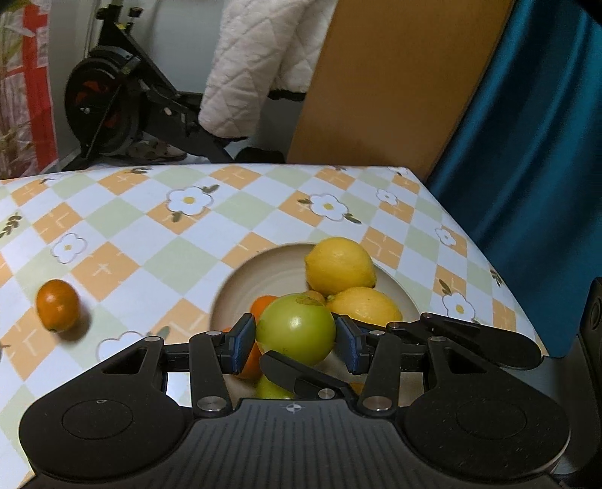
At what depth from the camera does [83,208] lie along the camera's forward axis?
263 millimetres

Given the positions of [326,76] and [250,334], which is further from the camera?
[326,76]

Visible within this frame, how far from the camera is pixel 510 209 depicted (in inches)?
17.13

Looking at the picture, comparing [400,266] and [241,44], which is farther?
[241,44]

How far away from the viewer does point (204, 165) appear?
1.237 feet

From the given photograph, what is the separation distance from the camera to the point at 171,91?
703mm

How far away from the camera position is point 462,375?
6.3 centimetres

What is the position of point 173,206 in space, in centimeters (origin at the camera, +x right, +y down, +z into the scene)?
(-14.1, -5.6, 30.4)

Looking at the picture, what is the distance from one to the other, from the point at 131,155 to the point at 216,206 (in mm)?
1049

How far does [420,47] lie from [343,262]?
1.487ft

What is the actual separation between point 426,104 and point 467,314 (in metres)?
0.40

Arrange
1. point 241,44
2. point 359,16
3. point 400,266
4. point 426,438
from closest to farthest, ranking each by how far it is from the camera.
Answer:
point 426,438 < point 400,266 < point 359,16 < point 241,44

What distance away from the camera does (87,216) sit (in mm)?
258

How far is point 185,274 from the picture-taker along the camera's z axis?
248 millimetres

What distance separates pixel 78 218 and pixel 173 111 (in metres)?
0.57

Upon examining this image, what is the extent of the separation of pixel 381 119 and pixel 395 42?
0.545 feet

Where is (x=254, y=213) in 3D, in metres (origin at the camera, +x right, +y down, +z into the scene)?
(-0.047, -0.049, 0.329)

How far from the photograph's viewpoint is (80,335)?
177mm

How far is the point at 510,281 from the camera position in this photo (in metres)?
0.44

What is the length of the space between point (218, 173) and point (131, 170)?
0.13m

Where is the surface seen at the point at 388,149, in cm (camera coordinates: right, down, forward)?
(20.0, -22.2, 54.5)

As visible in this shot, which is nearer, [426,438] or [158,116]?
[426,438]

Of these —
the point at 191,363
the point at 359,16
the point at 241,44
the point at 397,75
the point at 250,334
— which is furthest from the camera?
the point at 241,44
